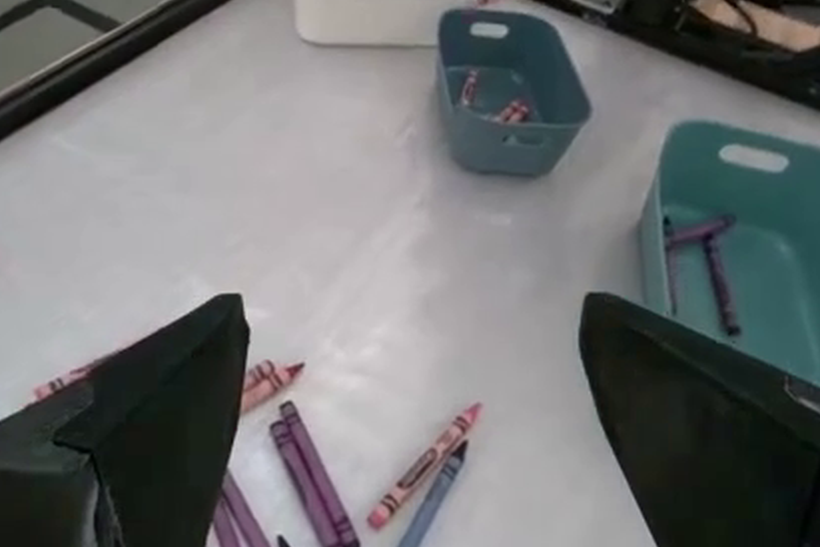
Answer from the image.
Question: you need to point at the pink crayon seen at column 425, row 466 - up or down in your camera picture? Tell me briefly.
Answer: Looks like down.

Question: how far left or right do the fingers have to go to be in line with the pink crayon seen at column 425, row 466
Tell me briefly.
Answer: Should be 2.7 cm right.

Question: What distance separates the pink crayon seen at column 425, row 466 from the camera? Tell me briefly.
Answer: 34.5 cm, roughly.

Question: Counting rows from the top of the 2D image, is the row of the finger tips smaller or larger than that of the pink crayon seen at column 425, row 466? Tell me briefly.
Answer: The row number is smaller for the finger tips.

